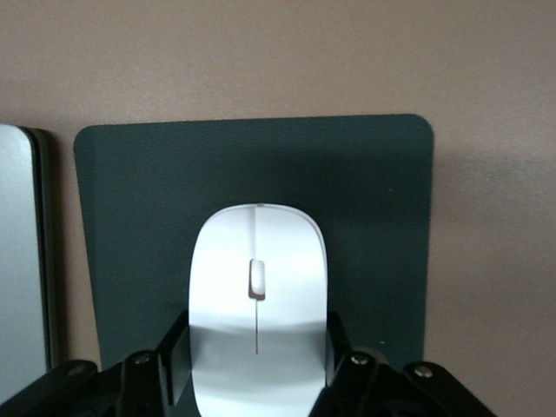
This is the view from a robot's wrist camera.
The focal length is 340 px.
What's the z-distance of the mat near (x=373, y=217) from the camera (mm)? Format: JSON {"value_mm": 153}
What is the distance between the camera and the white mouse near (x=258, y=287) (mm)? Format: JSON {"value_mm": 136}
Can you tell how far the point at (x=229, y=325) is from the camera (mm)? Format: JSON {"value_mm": 138}
